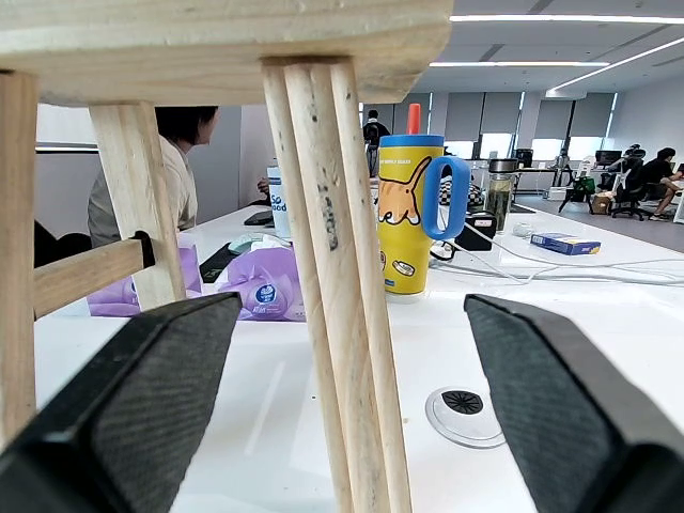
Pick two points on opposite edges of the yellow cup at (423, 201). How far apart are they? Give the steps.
Physical size ≈ 21.0 cm
Edge pixels: (422, 291), (425, 134)
Size in the image = √((425 - 422)² + (291 - 134)²) = 157 px
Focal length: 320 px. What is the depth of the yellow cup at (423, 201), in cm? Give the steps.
Distance from the camera = focal length × physical size / size in the image = 320 × 21.0 / 157 = 42.8 cm
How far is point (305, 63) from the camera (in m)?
0.123
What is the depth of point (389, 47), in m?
0.119
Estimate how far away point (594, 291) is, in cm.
47.1
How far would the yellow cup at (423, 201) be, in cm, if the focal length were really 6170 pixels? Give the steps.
Distance from the camera = focal length × physical size / size in the image = 6170 × 21.0 / 157 = 825.3 cm
